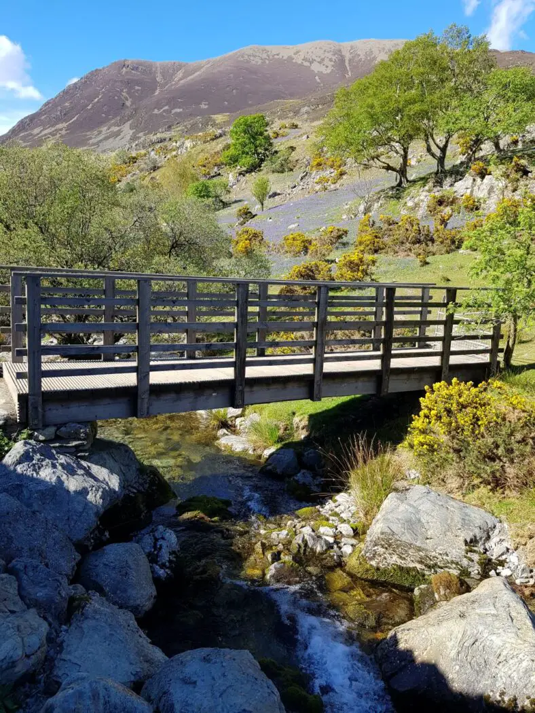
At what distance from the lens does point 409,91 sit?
133ft

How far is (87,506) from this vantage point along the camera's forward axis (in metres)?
7.05

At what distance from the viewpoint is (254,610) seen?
689 cm

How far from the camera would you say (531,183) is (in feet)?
95.6

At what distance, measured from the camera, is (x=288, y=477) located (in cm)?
1088

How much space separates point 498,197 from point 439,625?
2889 cm

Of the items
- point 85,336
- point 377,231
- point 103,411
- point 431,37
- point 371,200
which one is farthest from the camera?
point 431,37

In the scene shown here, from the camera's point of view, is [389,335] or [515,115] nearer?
[389,335]

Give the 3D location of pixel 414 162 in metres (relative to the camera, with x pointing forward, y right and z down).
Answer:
(48.31, 14.36, -18.93)

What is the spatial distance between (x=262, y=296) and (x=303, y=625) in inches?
264

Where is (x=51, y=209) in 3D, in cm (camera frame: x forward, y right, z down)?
(1842, -805, -547)

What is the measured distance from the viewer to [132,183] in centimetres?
4097

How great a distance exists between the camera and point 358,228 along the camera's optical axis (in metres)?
32.2

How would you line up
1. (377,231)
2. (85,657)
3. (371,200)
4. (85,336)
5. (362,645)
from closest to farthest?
(85,657), (362,645), (85,336), (377,231), (371,200)

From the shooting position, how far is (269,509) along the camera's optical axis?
963 cm

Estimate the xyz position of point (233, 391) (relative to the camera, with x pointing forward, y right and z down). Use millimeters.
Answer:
(9641, -668, 681)

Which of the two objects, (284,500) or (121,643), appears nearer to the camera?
(121,643)

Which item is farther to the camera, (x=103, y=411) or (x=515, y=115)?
(x=515, y=115)

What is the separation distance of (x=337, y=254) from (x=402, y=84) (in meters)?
23.2

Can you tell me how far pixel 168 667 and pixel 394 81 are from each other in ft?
153

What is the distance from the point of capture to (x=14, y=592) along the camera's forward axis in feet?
17.2

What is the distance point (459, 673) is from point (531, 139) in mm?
41053

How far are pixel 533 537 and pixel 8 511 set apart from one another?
24.3 ft
